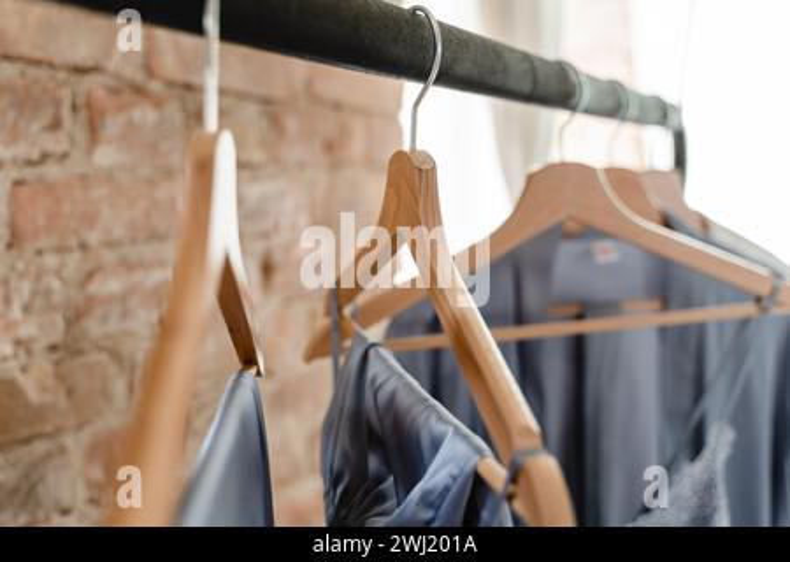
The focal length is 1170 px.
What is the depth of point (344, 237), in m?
1.234
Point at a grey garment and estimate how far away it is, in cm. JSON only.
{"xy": [571, 366], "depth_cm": 103.6}
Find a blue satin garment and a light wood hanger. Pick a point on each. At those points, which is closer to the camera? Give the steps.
Blue satin garment: at (399, 453), depth ≈ 71.1 cm
Light wood hanger: at (464, 327), depth ≈ 61.2 cm
Compare the depths: 61.2 < 71.1
Closer to the camera: light wood hanger
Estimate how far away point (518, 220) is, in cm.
89.9
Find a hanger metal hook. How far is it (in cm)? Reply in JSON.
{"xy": [432, 71], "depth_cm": 68.2}
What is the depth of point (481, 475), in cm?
60.6
